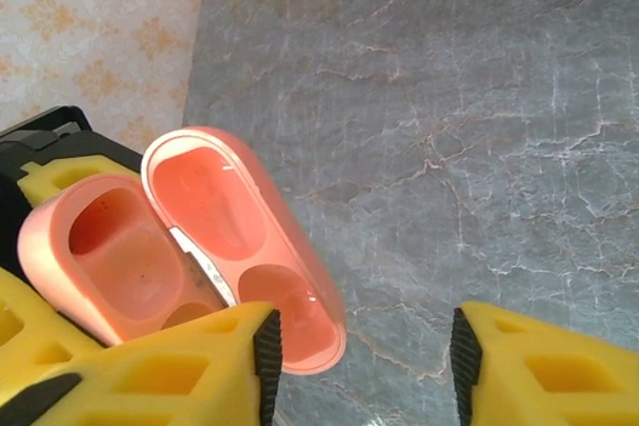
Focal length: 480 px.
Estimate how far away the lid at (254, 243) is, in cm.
10.4
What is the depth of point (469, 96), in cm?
27.0
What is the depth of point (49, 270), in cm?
8.3
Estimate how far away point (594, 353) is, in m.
0.07
